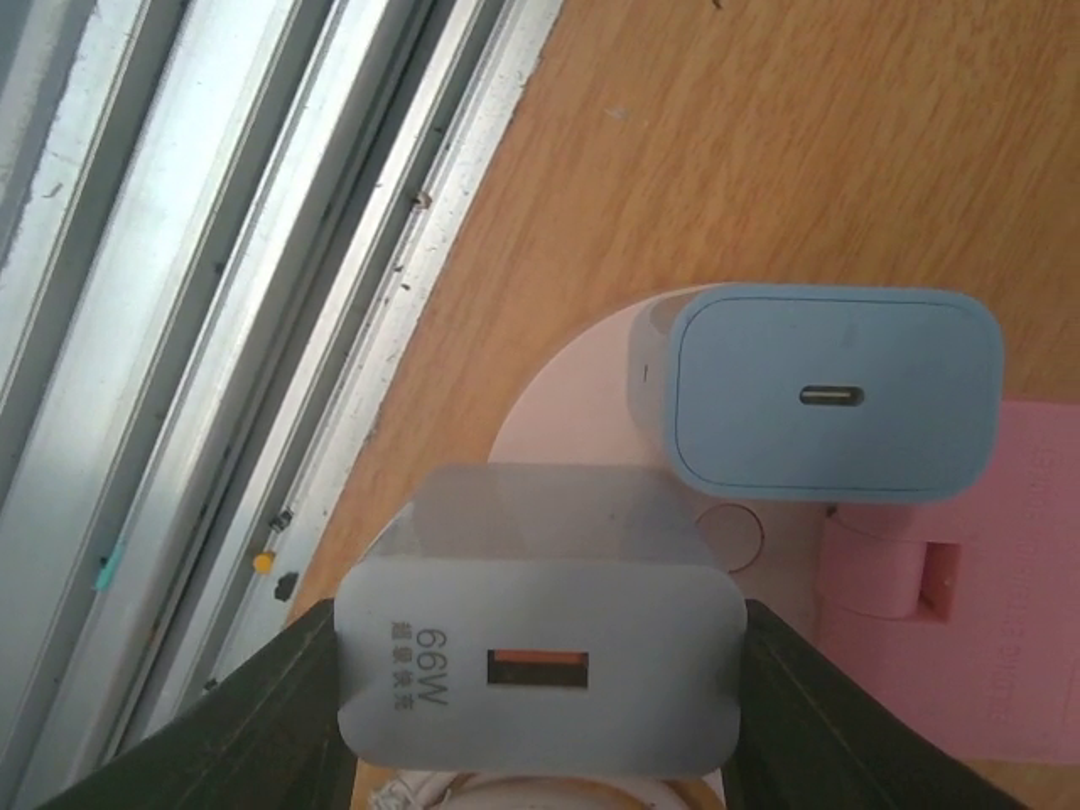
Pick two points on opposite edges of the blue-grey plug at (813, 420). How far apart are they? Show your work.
Actual size ≈ 2.7 cm
Edge pixels: (812, 500), (817, 286)
Apparent size = √((817 − 812)² + (500 − 286)²) = 214 px
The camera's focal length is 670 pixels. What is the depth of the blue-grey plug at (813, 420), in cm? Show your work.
Depth = focal length × actual size ÷ apparent size = 670 × 2.7 ÷ 214 = 8.5 cm
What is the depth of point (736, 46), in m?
0.143
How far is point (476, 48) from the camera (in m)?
0.145
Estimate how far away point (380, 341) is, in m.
0.156
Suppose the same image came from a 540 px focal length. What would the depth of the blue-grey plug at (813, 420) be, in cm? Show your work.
Depth = focal length × actual size ÷ apparent size = 540 × 2.7 ÷ 214 = 6.8 cm
